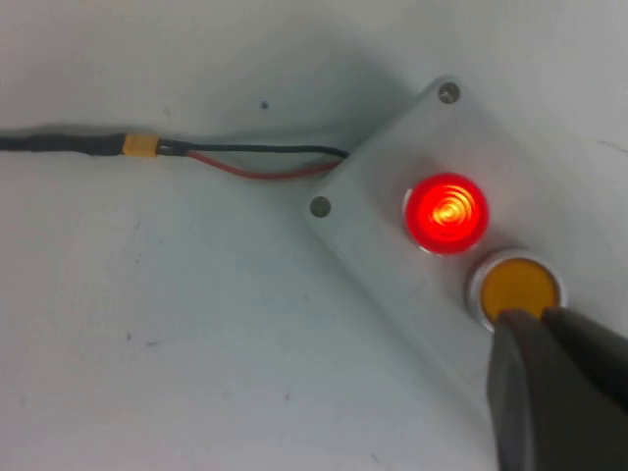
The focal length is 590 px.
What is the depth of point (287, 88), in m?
0.284
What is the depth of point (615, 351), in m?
0.087
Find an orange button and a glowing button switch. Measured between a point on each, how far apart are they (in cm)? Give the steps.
Orange button: at (515, 285), depth ≈ 19.7 cm
Glowing button switch: at (448, 212), depth ≈ 19.4 cm
Offset across the image ≈ 3.3 cm
Depth offset = 19.7 - 19.4 = 0.3 cm
Total distance = √(offset across the image² + depth offset²) = √(3.3² + 0.3²) = 3.3 cm
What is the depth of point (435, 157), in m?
0.211
